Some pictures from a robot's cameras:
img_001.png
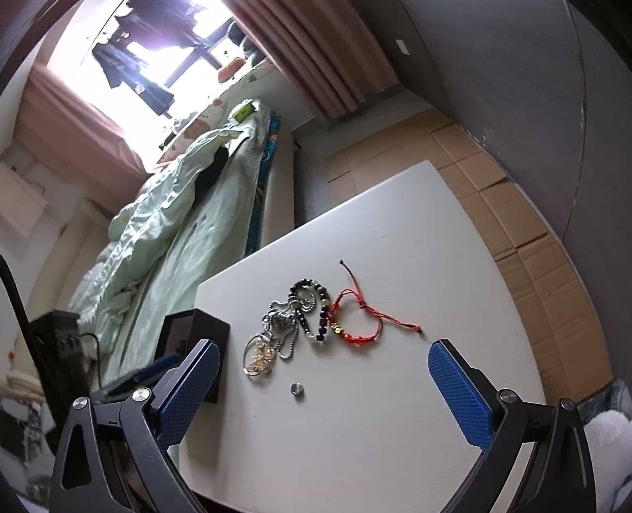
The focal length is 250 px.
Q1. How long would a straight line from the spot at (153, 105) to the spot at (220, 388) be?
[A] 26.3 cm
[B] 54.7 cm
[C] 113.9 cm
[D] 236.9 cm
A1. [D] 236.9 cm

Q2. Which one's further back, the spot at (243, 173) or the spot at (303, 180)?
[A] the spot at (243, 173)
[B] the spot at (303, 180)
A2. [B] the spot at (303, 180)

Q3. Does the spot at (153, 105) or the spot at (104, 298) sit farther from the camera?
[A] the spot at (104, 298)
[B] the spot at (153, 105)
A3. [B] the spot at (153, 105)

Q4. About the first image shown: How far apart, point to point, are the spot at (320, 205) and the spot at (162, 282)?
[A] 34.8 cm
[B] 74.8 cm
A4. [B] 74.8 cm

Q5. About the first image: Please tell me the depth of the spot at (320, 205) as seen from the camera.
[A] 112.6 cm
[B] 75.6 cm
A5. [A] 112.6 cm

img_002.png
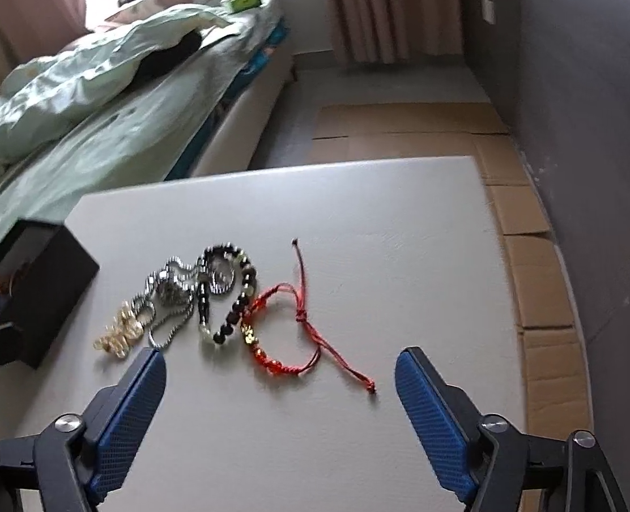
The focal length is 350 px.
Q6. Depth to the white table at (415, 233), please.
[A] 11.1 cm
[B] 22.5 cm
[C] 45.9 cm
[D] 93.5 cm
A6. [B] 22.5 cm

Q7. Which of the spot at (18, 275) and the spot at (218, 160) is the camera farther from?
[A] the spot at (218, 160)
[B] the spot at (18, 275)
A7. [A] the spot at (218, 160)

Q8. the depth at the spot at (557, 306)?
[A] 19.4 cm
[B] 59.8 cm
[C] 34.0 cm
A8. [B] 59.8 cm

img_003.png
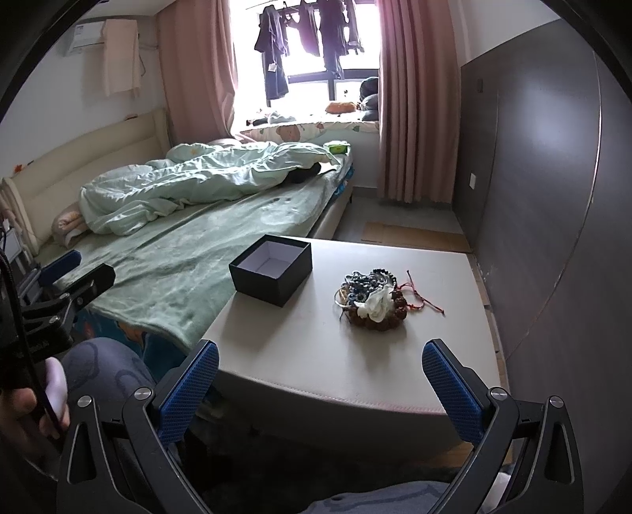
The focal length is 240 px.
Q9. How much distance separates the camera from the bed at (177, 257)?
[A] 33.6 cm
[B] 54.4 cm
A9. [B] 54.4 cm

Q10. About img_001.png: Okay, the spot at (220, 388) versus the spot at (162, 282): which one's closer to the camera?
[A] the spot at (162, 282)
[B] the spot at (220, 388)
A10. [B] the spot at (220, 388)

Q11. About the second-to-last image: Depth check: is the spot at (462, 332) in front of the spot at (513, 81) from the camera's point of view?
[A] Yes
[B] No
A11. [A] Yes

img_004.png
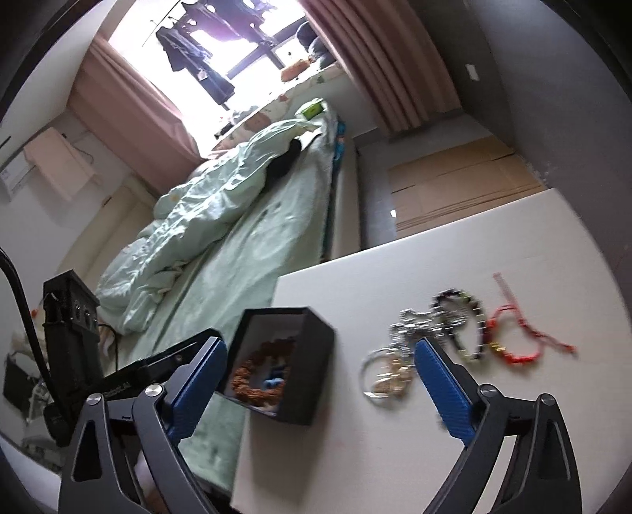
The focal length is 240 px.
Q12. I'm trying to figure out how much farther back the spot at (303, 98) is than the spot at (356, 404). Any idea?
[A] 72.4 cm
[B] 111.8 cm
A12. [B] 111.8 cm

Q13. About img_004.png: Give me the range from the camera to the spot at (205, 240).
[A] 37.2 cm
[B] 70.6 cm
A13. [B] 70.6 cm

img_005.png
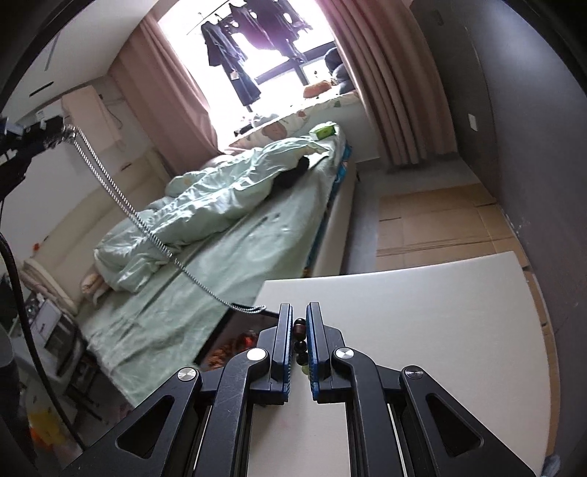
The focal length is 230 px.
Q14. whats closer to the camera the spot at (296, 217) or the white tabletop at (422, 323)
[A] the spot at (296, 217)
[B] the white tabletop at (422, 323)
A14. [B] the white tabletop at (422, 323)

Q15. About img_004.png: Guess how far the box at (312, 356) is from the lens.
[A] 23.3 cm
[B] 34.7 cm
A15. [A] 23.3 cm

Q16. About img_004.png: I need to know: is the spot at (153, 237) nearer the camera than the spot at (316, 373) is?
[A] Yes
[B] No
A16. [B] No

